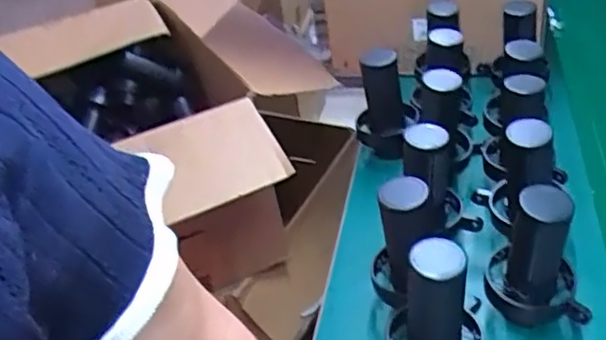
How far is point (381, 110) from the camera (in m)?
0.838
